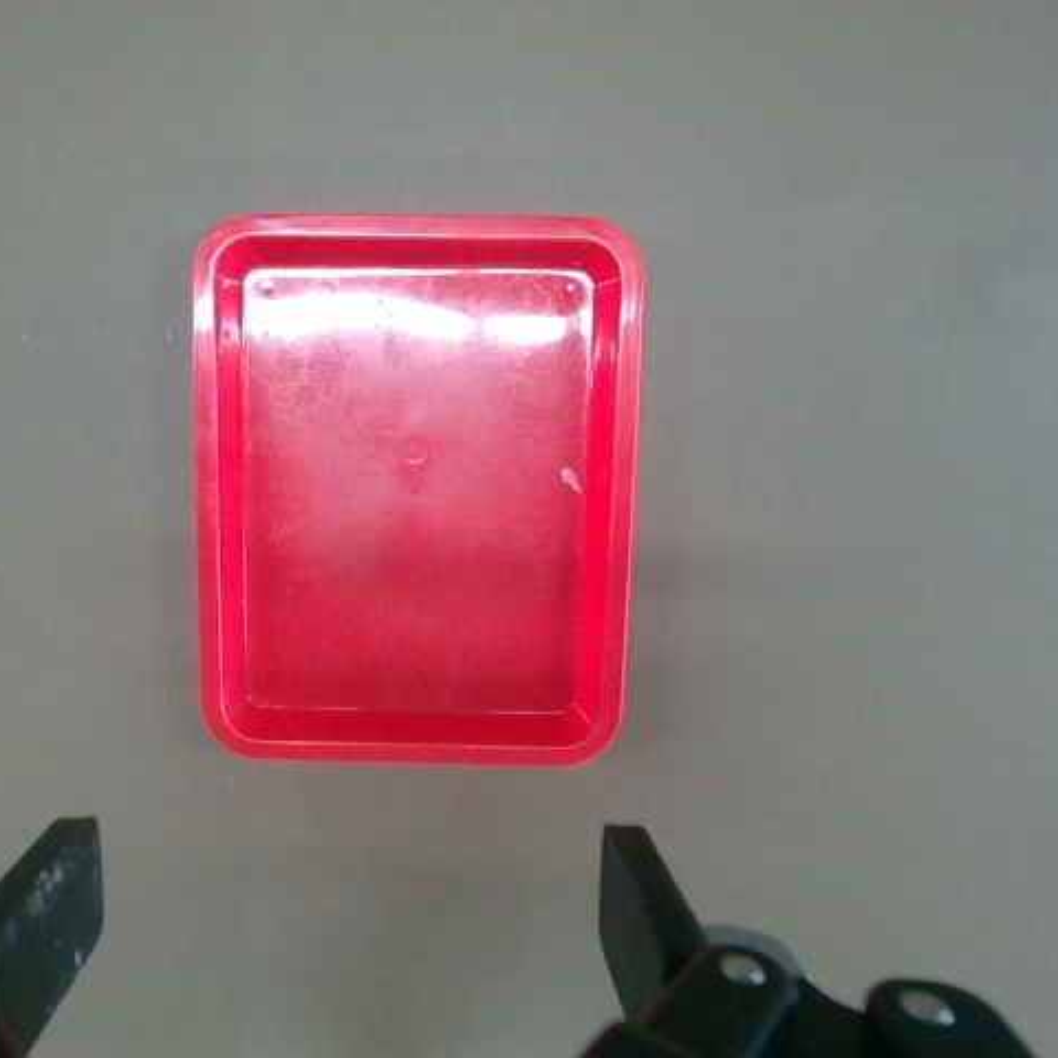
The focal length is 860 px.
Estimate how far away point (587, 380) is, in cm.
53.0
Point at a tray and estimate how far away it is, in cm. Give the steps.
Location: (417, 384)
Edges: (418, 217), (418, 761)
Span in the image = 761 - 217 = 544 px
Real span ~ 33.2 cm
Distance from the camera = focal length * real span / span in the image = 860 * 33.2 / 544 = 52.5 cm
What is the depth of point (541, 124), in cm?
51.1
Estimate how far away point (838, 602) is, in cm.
54.8
